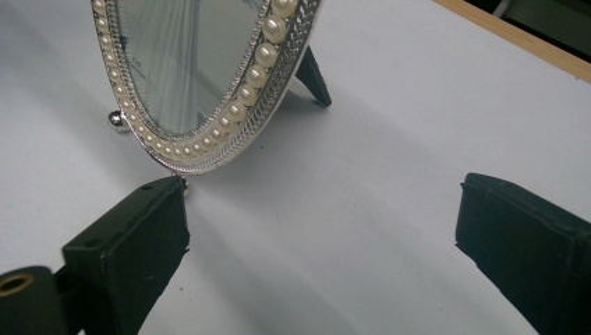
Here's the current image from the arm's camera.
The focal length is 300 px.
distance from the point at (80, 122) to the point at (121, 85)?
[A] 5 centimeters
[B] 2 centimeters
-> A
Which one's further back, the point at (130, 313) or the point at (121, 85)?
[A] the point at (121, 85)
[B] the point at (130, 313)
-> A
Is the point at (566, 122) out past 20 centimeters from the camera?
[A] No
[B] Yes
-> B
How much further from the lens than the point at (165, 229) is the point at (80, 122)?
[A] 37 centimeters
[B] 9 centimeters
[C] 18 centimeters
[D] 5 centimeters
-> B
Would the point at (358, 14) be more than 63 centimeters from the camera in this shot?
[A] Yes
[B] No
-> B
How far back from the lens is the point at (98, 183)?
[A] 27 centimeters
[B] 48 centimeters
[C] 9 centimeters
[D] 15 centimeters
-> D
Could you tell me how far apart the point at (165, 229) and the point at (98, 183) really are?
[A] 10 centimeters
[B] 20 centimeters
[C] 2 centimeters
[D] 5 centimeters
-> A
